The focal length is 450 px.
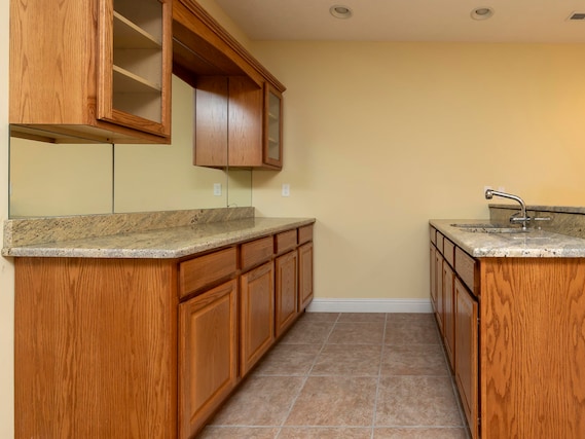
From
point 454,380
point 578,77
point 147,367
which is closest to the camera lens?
point 147,367

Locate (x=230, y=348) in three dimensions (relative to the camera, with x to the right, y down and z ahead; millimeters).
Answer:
(-276, 576, 2039)

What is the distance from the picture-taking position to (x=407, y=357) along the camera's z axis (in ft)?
9.18

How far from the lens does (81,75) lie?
5.15 ft

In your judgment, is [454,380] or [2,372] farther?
[454,380]

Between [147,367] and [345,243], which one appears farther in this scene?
[345,243]

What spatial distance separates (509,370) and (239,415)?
46.0 inches

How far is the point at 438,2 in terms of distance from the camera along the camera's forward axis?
3179 mm

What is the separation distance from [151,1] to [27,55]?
1.97 feet

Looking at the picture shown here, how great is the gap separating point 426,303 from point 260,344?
1953 millimetres

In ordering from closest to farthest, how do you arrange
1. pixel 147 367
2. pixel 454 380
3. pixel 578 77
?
pixel 147 367 < pixel 454 380 < pixel 578 77

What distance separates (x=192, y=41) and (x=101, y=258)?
58.0 inches

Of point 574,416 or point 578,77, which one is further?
point 578,77

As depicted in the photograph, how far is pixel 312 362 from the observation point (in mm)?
2739

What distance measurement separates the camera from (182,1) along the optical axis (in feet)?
6.97

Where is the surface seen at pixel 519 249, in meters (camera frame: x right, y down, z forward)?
(0.77, 0.10, 1.53)

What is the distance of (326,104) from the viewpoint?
13.1 ft

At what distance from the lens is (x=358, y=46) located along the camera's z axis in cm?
395

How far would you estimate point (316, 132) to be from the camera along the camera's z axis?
399 centimetres

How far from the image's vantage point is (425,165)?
154 inches

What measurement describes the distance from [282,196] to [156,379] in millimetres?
2643

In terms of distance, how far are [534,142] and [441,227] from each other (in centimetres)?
165

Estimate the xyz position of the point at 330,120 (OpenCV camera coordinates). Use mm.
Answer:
(334, -866, 3982)
